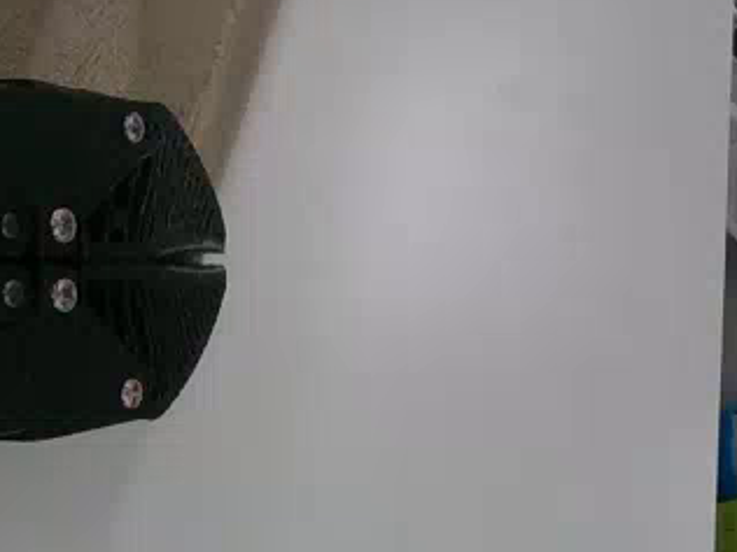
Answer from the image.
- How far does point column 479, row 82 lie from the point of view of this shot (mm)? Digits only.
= 433
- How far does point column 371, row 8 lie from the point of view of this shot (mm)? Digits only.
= 395
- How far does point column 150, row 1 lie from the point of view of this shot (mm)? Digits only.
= 317
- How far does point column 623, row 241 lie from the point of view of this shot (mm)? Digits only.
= 488
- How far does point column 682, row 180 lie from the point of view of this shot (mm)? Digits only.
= 546
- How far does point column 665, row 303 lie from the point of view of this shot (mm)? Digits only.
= 503
